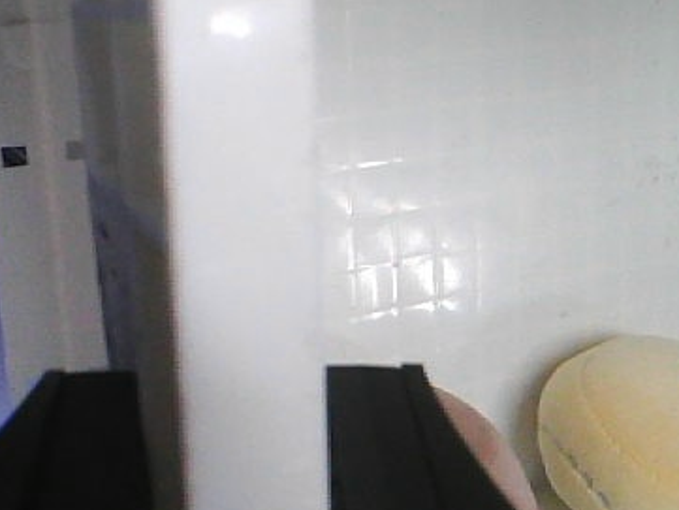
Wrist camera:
How far away from the viewer does pixel x=102, y=177 sit?
=> 10.9 cm
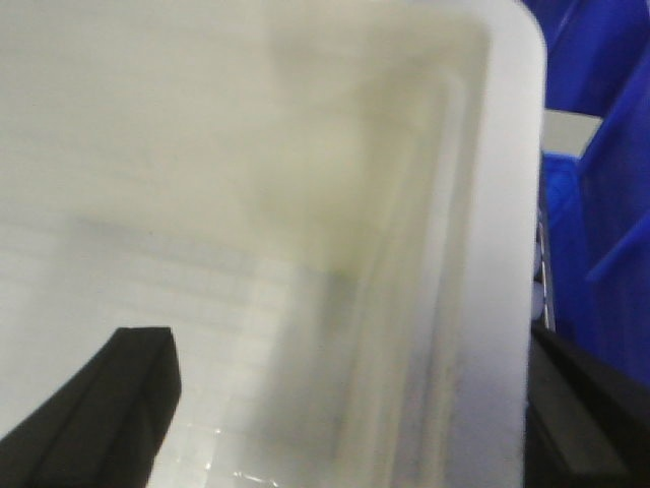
How far away from the viewer does pixel x=90, y=72 sit?
=> 20.7 cm
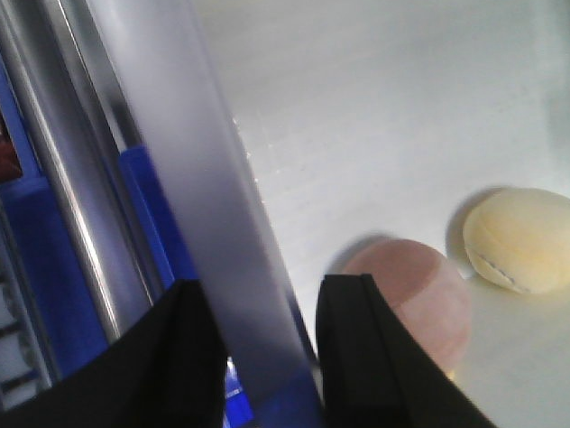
How far away from the viewer does pixel x=305, y=12 sit?
=> 28.0 cm
